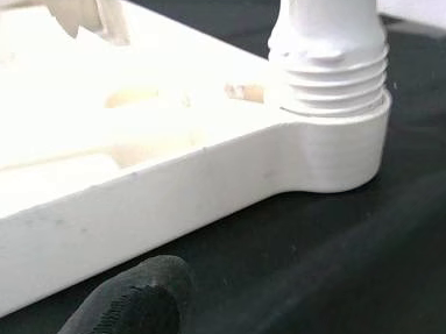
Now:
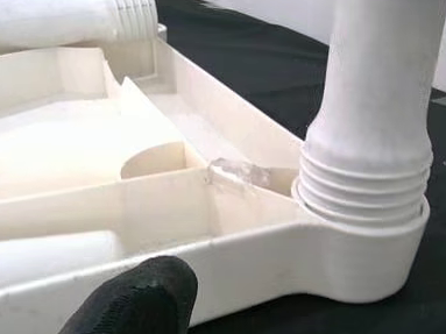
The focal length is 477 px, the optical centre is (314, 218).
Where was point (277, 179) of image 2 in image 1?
[250, 93]
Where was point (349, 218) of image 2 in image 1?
[322, 111]
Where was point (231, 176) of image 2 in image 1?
[207, 95]
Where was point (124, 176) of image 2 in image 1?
[108, 106]
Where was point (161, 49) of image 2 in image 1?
[108, 3]
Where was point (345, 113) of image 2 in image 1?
[304, 14]
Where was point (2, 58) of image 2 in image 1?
out of view
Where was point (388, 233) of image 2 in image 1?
[357, 120]
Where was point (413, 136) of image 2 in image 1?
[368, 29]
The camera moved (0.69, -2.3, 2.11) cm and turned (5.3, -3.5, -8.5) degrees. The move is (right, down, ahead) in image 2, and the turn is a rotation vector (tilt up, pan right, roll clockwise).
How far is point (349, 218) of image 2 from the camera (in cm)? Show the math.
Match in image 1: (322, 111)
Lens distortion: small
With the camera's turn undone = (322, 111) rotated by (-5.3, 3.5, 8.5) degrees = (363, 161)
Disparity in y = 161 − 218 = -57 px
Pixels from centre = 161 − 218 = -57 px
Depth = (focal length × move down − pixels from centre × move ahead) ÷ disparity = (477 × (-2.3) − (-57) × 2.11) ÷ (-57) = (-1097.1 − (-120.27)) ÷ (-57) = -976.83 ÷ (-57) = 17.1 cm
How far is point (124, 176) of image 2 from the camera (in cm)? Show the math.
Match in image 1: (108, 106)
Lens distortion: small
With the camera's turn undone = (108, 106) rotated by (-5.3, 3.5, 8.5) degrees = (160, 128)
Disparity in y = 128 − 176 = -48 px
Pixels from centre = 128 − 218 = -90 px
Depth = (focal length × move down − pixels from centre × move ahead) ÷ disparity = (477 × (-2.3) − (-90) × 2.11) ÷ (-48) = (-1097.1 − (-189.9)) ÷ (-48) = -907.2 ÷ (-48) = 18.9 cm
